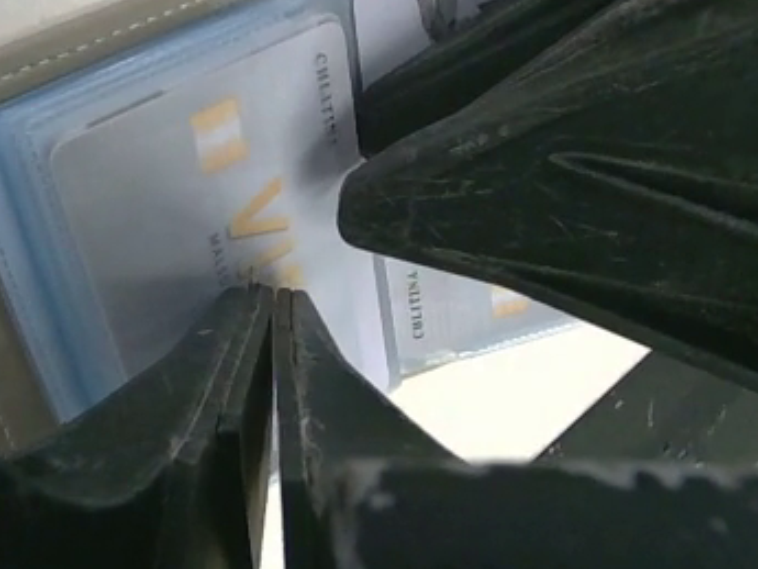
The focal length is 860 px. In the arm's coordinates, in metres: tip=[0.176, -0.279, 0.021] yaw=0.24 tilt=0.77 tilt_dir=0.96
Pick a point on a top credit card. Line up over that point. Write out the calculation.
Top credit card: at (165, 185)
Where the gripper would land: (222, 262)
Gap right in the image ≈ -0.014 m
Gap up in the image ≈ 0.021 m
Image right, in the arm's axes = (cos(yaw), sin(yaw)) = (cos(0.24), sin(0.24)) = (0.971, 0.238)
Image up, in the arm's axes = (-sin(yaw), cos(yaw)) = (-0.238, 0.971)
Move = gap right * image right + gap up * image up = -0.014 * (0.971, 0.238) + 0.021 * (-0.238, 0.971) = (-0.019, 0.017) m
Goal = tip + move = (0.176, -0.279) + (-0.019, 0.017) = (0.157, -0.262) m
Distance to move = sqrt((-0.019)^2 + 0.017^2) = 0.025 m
Lined up before the move (within 0.02 m)? 0.025 >= 0.02, so no
